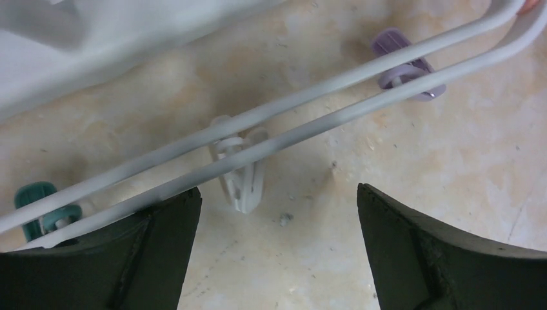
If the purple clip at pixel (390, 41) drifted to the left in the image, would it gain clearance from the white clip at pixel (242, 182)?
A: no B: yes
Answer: A
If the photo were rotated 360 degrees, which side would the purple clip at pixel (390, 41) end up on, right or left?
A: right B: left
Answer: A
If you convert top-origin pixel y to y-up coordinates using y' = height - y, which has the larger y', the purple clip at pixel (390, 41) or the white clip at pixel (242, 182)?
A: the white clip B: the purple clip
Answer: B
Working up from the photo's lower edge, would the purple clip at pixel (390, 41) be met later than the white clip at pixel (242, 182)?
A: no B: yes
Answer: B
